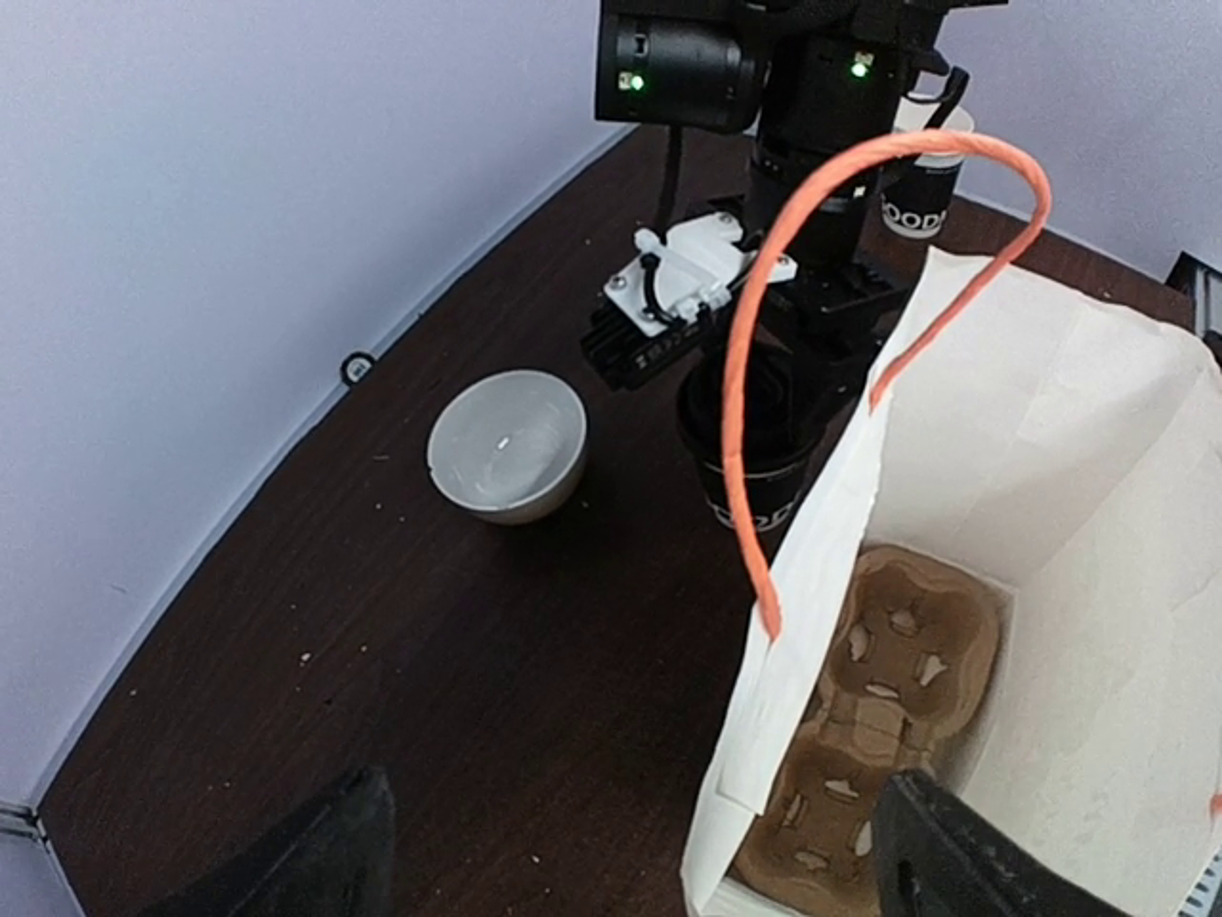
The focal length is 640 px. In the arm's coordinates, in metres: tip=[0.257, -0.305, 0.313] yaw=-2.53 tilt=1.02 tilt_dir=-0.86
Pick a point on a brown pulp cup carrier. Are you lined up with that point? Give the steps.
Brown pulp cup carrier: at (905, 673)
Going straight down, the gripper lands at: (717, 842)
Error right in the picture ≈ 0.124 m
Error up in the picture ≈ 0.095 m
Picture right, in the arm's axes = (cos(yaw), sin(yaw)) = (cos(-2.53), sin(-2.53)) = (-0.819, -0.574)
Picture up, in the arm's axes = (-sin(yaw), cos(yaw)) = (0.574, -0.819)
Move = error right * picture right + error up * picture up = 0.124 * (-0.819, -0.574) + 0.095 * (0.574, -0.819) = (-0.047, -0.149) m
Target = tip + move = (0.257, -0.305) + (-0.047, -0.149) = (0.210, -0.454) m
Length of the move = sqrt((-0.047)^2 + (-0.149)^2) = 0.156 m
Lined up (within 0.02 m)? 0.156 >= 0.02, so no
